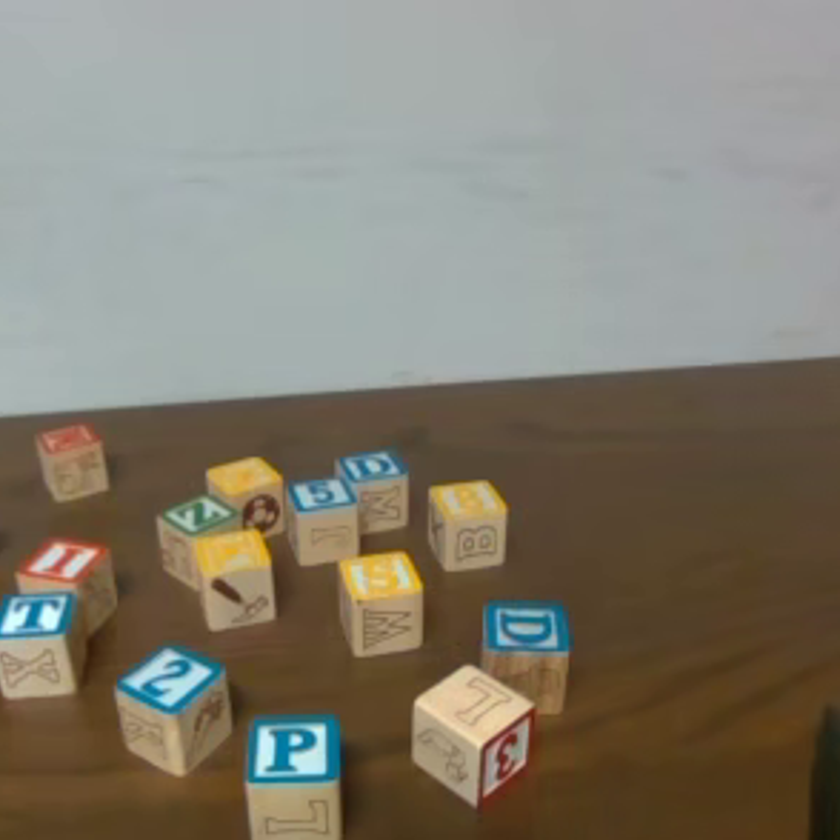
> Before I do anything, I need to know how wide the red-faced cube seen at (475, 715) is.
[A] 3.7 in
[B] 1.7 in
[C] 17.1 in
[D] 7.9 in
B
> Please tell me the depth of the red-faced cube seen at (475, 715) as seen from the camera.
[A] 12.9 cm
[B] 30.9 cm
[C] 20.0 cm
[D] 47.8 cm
B
